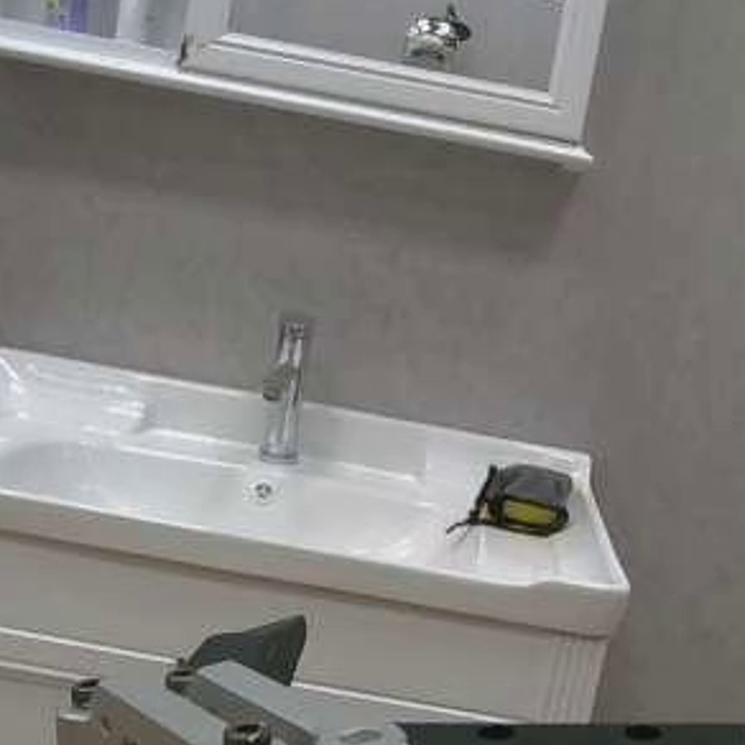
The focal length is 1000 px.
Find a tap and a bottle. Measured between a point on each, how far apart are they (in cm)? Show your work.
Tap: pixel (284, 386), depth ≈ 124.9 cm
Bottle: pixel (136, 16), depth ≈ 121.4 cm
Offset in the image plane ≈ 48.6 cm
Depth offset = 124.9 - 121.4 = 3.5 cm
Distance = √(offset in the image plane² + depth offset²) = √(48.6² + 3.5²) = 48.7 cm
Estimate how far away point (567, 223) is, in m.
1.306
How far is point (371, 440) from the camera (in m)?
1.323
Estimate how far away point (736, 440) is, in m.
1.351
